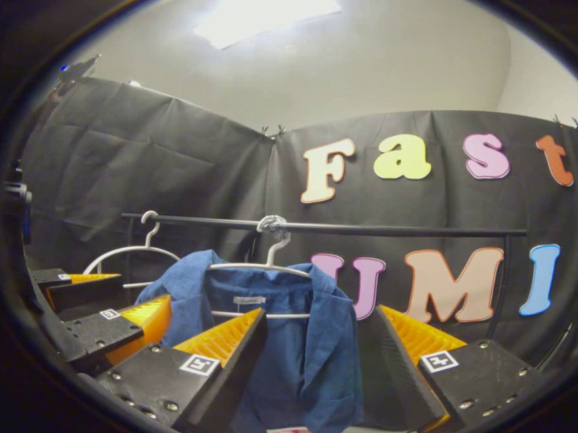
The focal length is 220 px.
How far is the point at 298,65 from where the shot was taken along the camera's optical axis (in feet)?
3.436

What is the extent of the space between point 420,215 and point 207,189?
33.56 inches

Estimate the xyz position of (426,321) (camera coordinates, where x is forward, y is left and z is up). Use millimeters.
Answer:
(506, -447, -404)

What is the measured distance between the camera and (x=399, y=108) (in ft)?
2.857

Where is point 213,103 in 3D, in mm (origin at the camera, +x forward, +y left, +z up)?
(1246, 579, 915)

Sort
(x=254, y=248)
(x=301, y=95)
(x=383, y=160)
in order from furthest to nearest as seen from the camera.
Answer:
(x=301, y=95) → (x=254, y=248) → (x=383, y=160)

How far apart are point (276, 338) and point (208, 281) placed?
0.165 m

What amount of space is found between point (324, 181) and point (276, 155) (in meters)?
0.446

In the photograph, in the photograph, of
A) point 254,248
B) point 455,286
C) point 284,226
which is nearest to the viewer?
point 284,226

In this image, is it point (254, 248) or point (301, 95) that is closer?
point (254, 248)

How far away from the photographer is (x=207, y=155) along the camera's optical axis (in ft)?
2.924

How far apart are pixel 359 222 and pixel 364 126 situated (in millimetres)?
572

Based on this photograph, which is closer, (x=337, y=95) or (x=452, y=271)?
(x=452, y=271)

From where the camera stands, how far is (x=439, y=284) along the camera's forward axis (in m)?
0.509

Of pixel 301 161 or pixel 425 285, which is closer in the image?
pixel 425 285

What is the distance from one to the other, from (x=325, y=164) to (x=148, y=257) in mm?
890

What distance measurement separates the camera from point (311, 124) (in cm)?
123.9

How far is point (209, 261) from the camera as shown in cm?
28.0

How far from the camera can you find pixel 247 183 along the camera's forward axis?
106.8cm

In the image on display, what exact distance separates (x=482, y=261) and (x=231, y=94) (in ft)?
5.734

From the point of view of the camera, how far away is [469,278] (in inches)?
17.89

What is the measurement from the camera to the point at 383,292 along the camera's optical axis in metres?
0.624

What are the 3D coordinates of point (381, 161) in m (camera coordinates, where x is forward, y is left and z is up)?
(0.794, -0.384, 0.268)
